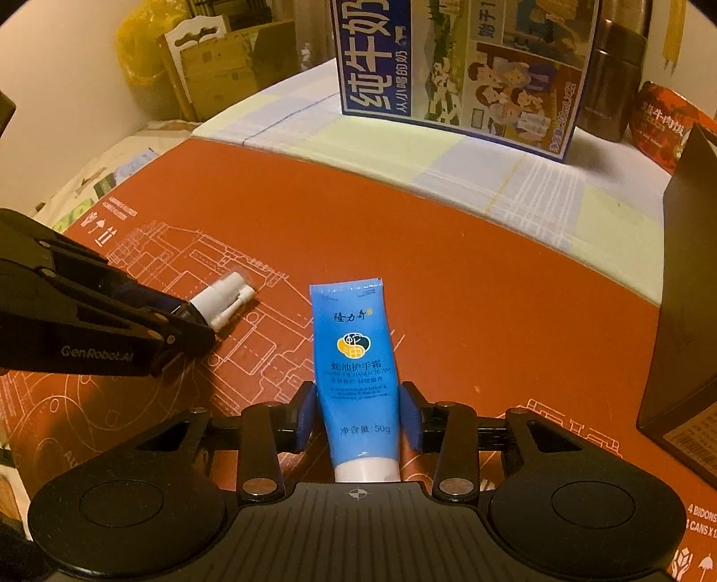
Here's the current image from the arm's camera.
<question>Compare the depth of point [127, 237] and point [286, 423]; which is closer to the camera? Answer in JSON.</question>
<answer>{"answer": "point [286, 423]"}</answer>
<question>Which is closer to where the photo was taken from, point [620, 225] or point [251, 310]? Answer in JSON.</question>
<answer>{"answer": "point [251, 310]"}</answer>
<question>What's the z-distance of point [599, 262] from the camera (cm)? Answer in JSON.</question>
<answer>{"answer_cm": 21.6}</answer>
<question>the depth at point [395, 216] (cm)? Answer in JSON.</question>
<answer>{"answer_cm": 25.5}</answer>
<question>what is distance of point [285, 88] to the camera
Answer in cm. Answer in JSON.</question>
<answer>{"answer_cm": 46.2}</answer>
